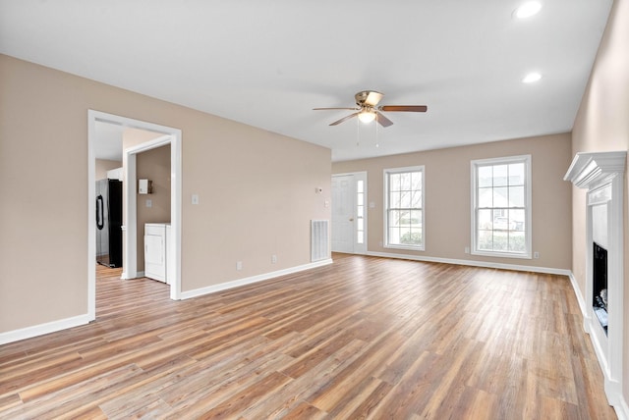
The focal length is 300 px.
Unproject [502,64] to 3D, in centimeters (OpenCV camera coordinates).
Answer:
(173, -134, 275)

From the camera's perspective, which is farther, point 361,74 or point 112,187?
point 112,187

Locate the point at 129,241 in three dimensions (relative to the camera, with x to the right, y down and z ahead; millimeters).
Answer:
(-3008, 519, 4867)

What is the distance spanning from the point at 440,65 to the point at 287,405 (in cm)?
299

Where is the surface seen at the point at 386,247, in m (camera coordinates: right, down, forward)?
(1.76, 0.92, 7.29)

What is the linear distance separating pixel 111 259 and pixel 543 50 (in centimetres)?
712

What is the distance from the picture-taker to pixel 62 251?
2838mm

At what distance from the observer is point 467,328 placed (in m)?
2.83

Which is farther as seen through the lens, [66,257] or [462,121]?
[462,121]

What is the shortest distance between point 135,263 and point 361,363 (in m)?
4.31

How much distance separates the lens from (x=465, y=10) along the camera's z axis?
2014 mm

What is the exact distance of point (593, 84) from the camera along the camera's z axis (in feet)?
9.20

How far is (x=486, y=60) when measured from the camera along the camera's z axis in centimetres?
269

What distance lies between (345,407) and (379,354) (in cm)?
71

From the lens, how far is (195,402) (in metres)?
1.74

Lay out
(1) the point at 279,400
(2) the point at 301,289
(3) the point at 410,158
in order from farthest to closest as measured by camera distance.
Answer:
(3) the point at 410,158 > (2) the point at 301,289 > (1) the point at 279,400

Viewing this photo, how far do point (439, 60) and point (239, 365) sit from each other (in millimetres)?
3022

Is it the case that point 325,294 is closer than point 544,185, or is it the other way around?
point 325,294

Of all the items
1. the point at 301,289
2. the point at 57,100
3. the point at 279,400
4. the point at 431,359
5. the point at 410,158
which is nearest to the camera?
the point at 279,400

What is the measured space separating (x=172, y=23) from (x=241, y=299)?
115 inches

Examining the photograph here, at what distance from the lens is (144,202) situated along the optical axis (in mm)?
5113

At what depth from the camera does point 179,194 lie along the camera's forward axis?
12.3ft

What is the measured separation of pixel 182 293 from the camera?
3770 millimetres
